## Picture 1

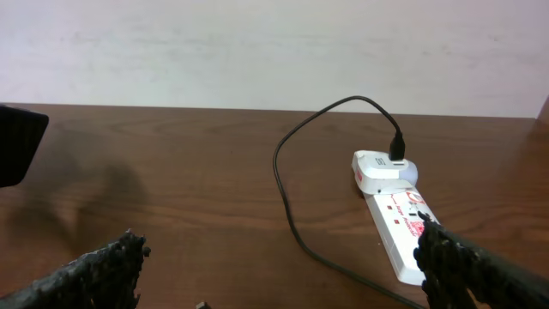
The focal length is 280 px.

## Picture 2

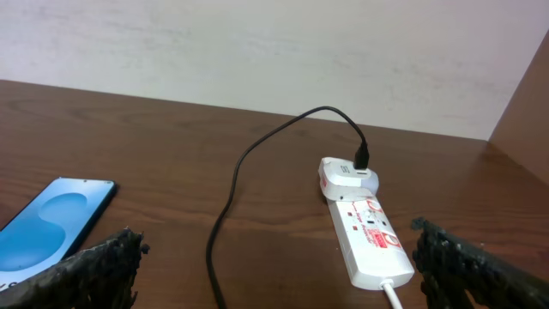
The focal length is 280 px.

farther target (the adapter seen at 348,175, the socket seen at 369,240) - the adapter
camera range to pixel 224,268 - 270 mm
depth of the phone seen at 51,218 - 281 mm
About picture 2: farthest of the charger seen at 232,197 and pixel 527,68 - pixel 527,68
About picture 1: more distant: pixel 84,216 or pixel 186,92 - pixel 186,92
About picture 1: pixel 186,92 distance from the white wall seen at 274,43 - 211 mm
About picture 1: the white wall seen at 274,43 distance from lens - 531 mm
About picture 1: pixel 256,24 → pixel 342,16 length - 159 mm
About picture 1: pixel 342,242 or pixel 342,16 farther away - pixel 342,16
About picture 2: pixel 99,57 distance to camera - 541 mm
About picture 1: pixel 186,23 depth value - 517 mm
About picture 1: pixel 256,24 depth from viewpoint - 514 mm
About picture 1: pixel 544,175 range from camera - 411 mm
